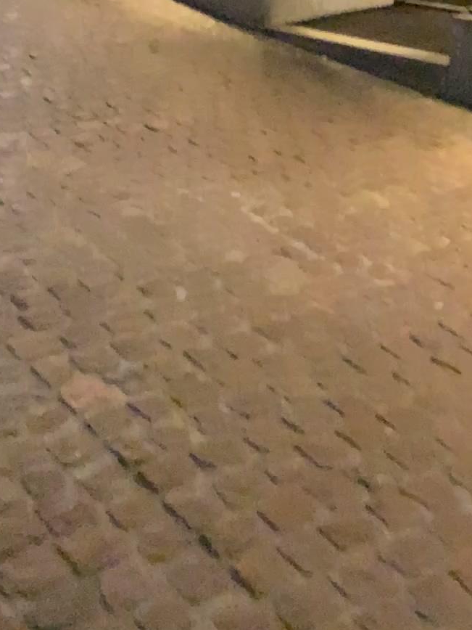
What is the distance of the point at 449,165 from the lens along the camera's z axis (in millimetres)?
3874

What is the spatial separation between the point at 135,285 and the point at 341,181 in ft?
3.34

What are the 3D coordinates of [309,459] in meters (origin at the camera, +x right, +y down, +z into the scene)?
(0.14, 0.28, 2.30)

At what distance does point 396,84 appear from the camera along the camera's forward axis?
4759mm

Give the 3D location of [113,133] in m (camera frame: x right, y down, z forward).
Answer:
(-0.42, -0.62, 3.96)

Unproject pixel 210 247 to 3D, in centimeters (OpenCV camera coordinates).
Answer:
(-7, -18, 314)

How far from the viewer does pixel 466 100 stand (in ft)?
14.8

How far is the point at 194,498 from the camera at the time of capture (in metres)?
2.18

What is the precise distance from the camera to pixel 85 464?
2.25 metres

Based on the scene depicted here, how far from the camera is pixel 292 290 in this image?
9.61 feet

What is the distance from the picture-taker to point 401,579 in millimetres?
2010

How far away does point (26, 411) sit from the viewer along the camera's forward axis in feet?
7.88

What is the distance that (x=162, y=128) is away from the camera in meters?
4.06
